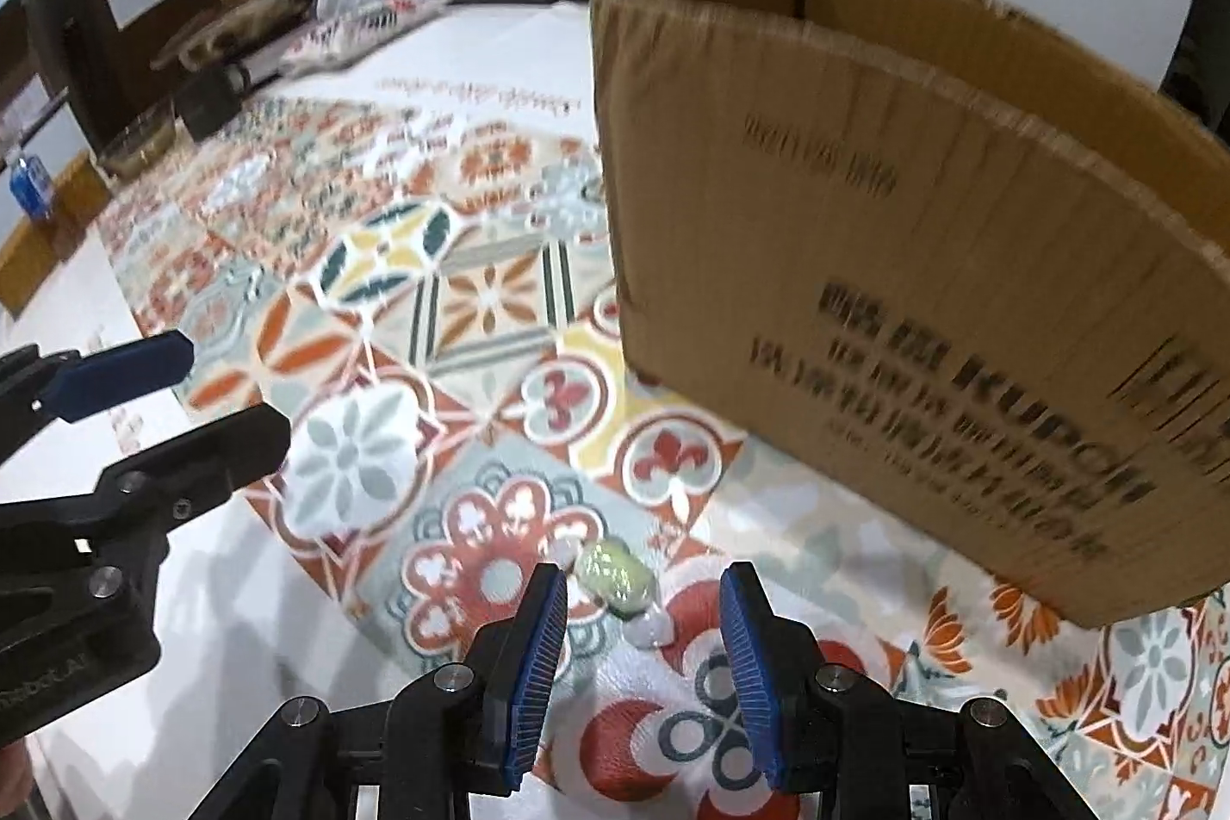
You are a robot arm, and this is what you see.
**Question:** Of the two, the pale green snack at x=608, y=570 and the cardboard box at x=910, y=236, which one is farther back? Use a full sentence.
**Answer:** Out of the pale green snack at x=608, y=570 and the cardboard box at x=910, y=236, the one further from the camera is the pale green snack.

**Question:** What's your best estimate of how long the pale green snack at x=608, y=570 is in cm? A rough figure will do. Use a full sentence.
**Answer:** Tip to tip, the pale green snack at x=608, y=570 measures about 3 cm.

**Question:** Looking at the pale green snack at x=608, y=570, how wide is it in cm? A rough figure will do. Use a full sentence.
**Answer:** The physical width of the pale green snack at x=608, y=570 comes out to 2 cm.

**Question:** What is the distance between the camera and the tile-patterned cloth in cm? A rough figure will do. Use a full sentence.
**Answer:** The tile-patterned cloth lies at roughly 25 cm from the camera.

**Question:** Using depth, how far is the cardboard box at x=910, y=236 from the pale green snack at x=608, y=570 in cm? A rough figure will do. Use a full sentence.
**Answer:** Between the cardboard box at x=910, y=236 and the pale green snack at x=608, y=570, the distance is 13 cm.

